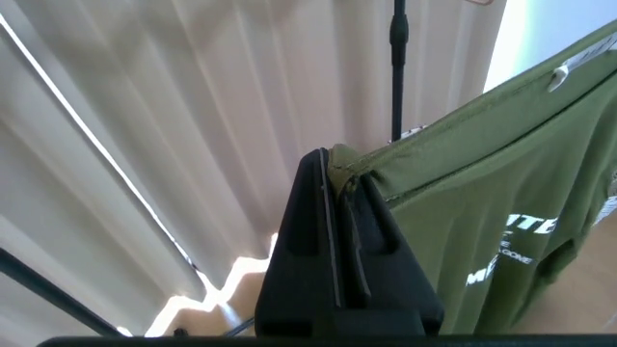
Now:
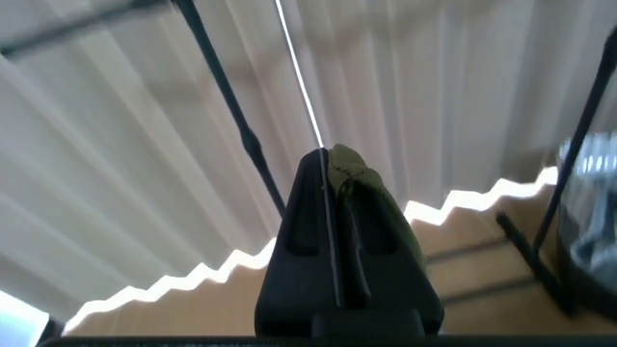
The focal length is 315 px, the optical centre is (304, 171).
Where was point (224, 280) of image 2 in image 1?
out of view
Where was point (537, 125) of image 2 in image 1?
[369, 127]
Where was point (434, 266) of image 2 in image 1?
hidden
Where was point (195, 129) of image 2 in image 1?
out of view
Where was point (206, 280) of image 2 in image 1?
out of view
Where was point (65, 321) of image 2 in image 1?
out of view
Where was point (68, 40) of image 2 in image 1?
out of view
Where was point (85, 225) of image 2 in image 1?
out of view
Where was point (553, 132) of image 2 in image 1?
[384, 132]
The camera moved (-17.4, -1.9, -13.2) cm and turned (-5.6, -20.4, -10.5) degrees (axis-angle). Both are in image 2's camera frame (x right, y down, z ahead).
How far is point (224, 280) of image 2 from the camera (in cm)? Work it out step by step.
In image 1: out of view, so can't triangulate
Depth by eye ≈ 137.2 cm
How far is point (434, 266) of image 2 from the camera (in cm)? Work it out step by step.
In image 1: hidden, so can't triangulate
Depth by eye ≈ 116.6 cm
